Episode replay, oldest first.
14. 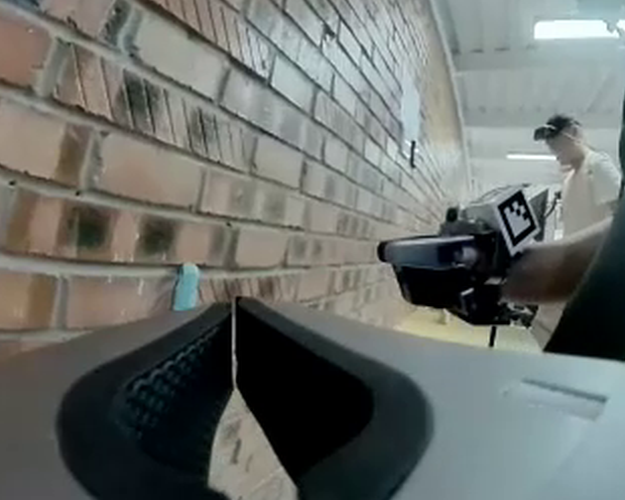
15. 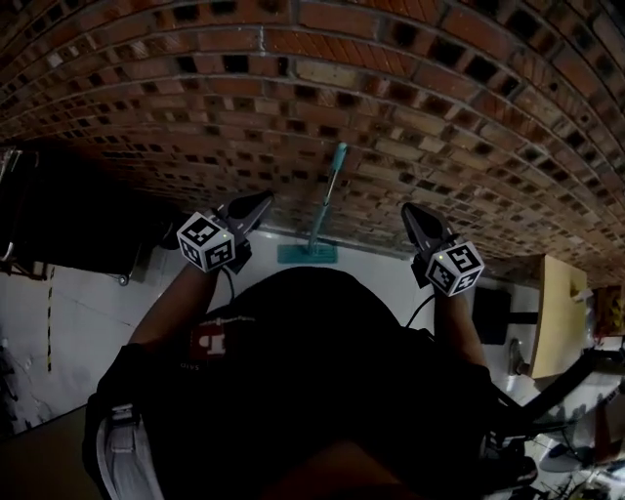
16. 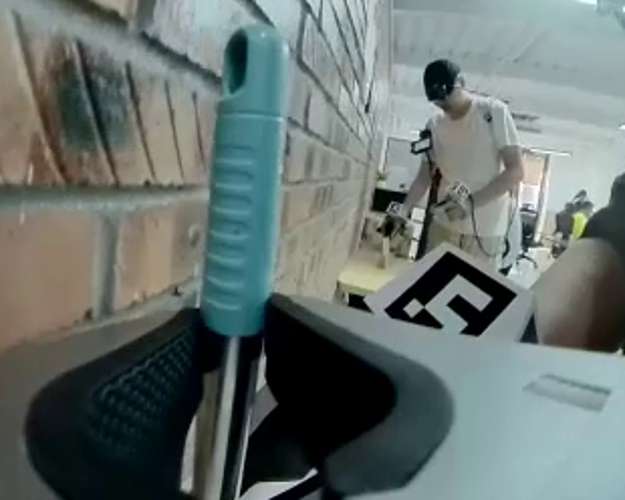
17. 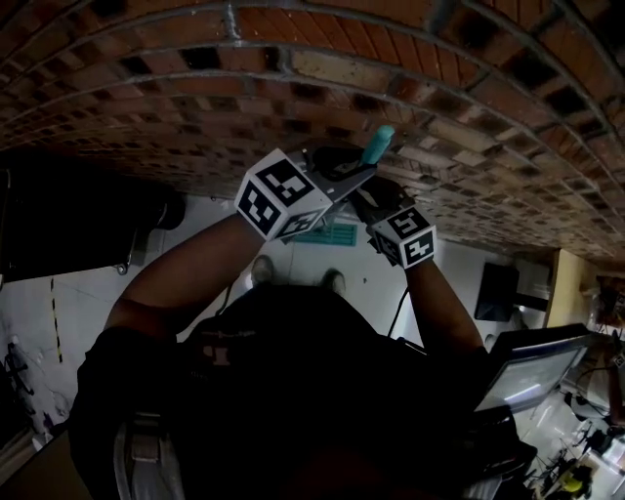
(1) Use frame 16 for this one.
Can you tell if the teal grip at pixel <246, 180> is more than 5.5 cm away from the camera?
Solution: Yes
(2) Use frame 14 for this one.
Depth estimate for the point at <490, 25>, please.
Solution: 208 cm
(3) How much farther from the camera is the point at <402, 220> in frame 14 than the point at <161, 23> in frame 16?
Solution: 102 cm
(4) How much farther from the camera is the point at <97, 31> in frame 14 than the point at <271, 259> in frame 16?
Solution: 6 cm
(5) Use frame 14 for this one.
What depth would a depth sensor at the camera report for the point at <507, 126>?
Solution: 368 cm
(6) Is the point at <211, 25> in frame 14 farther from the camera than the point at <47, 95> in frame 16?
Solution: Yes
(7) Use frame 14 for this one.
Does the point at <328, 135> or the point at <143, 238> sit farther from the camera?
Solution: The point at <328, 135>
